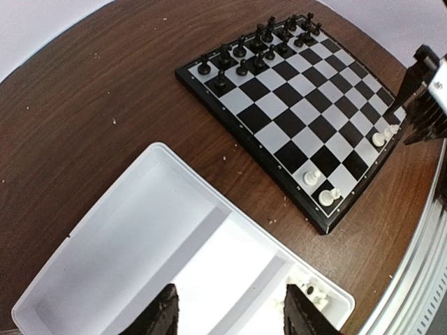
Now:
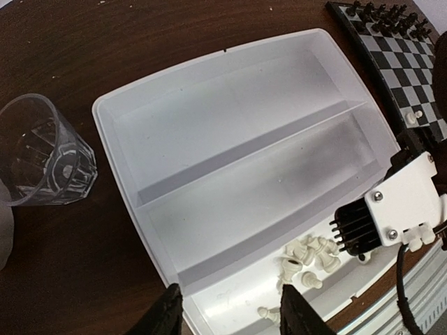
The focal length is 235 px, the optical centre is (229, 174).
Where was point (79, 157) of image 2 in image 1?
out of view
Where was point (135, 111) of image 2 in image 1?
[44, 298]
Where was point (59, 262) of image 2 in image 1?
out of view
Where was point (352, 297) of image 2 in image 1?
out of view
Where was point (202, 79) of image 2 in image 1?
[74, 255]
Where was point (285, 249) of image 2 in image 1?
out of view
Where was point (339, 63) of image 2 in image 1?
[189, 176]
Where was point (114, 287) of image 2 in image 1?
out of view
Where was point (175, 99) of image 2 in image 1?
[64, 280]
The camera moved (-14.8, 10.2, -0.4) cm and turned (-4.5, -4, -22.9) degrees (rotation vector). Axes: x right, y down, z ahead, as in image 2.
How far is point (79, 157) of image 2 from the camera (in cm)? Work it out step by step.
Match in image 1: out of view, so can't triangulate
Depth by eye ≈ 16.3 cm
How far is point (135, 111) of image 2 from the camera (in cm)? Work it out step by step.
Match in image 1: (44, 298)
Lens distortion: too large to triangulate
Depth by eye ≈ 22.1 cm
